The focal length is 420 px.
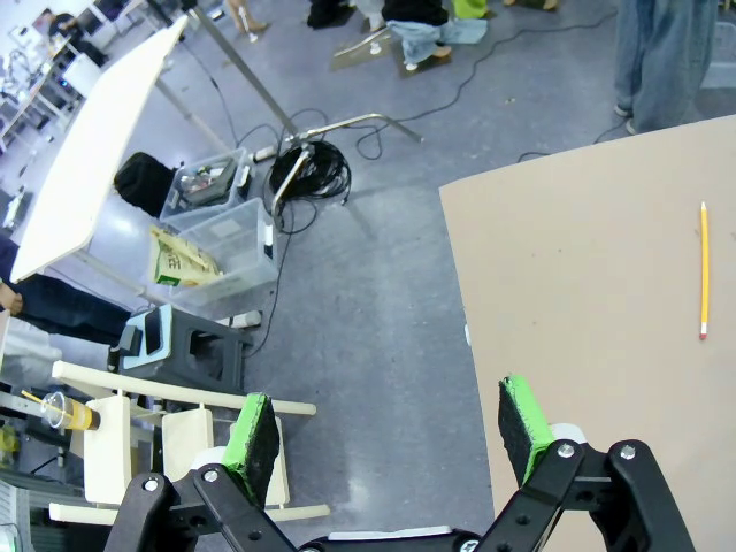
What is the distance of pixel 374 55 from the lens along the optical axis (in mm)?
2189

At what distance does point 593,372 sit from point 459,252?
221mm

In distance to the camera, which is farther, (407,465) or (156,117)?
(156,117)

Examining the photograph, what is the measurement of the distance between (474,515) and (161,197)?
86.95 inches

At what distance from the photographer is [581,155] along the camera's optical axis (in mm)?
501

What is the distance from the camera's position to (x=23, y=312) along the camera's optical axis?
4.107ft

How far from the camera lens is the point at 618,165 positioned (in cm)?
47.5

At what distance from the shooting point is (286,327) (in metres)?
1.675

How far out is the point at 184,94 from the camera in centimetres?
303.2

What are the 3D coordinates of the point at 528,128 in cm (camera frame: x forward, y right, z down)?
(160.1, 68.3, -65.1)

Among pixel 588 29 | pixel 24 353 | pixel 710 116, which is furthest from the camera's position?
pixel 24 353

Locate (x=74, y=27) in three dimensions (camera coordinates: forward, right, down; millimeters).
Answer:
(3850, -3986, -3459)

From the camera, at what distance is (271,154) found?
211.8 cm

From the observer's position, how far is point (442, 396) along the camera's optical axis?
4.399ft

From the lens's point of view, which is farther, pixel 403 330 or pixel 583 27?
pixel 583 27

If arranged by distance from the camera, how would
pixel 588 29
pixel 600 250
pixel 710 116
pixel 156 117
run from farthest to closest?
pixel 156 117 > pixel 588 29 > pixel 710 116 > pixel 600 250

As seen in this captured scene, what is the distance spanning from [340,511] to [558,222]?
124.4 cm

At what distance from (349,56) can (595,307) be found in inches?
92.40

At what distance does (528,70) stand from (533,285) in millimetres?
1722

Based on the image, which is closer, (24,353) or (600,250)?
(600,250)

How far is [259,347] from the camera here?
168.6 cm

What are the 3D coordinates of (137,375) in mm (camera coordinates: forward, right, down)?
(1284, -806, 329)

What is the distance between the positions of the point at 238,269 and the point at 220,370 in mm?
435
